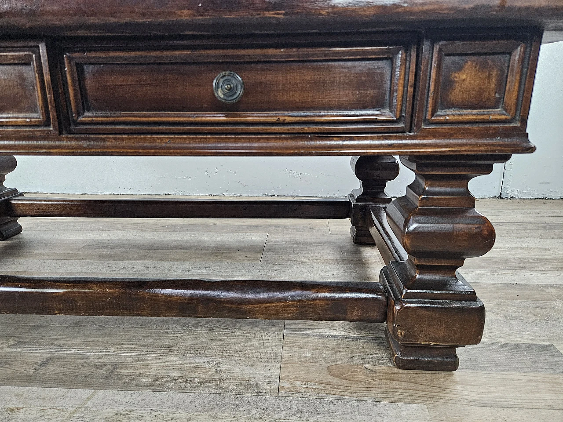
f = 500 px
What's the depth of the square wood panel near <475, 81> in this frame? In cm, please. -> Somewhere near 59.0cm.
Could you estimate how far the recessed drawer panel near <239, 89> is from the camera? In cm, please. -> That's 60.7cm.
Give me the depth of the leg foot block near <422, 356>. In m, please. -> That's 0.719m.
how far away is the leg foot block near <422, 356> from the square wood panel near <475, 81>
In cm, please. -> Looks like 38.5cm.
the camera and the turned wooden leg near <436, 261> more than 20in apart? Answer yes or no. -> yes
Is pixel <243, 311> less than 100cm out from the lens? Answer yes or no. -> yes
